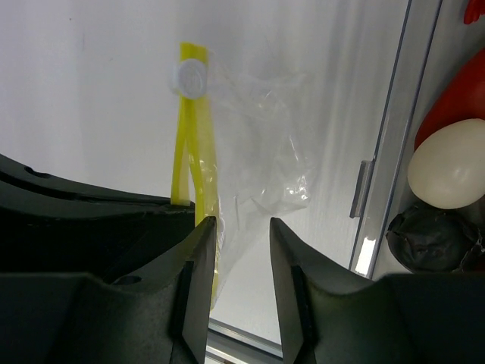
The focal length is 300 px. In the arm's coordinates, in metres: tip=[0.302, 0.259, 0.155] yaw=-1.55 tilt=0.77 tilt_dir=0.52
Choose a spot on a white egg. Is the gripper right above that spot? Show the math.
White egg: pixel (447, 166)
Spot straight below the gripper: (308, 176)
Error right in the image ≈ 0.098 m
Error up in the image ≈ 0.022 m
Image right, in the arm's axes = (cos(yaw), sin(yaw)) = (cos(-1.55), sin(-1.55)) = (0.021, -1.000)
Image up, in the arm's axes = (-sin(yaw), cos(yaw)) = (1.000, 0.021)
Move = error right × image right + error up × image up = 0.098 × (0.021, -1.000) + 0.022 × (1.000, 0.021) = (0.024, -0.098) m
New position = tip + move = (0.302, 0.259) + (0.024, -0.098) = (0.326, 0.161) m
Distance to move = √(0.024² + (-0.098)²) = 0.101 m
Lined up (within 0.02 m)? 0.101 ≥ 0.02, so no
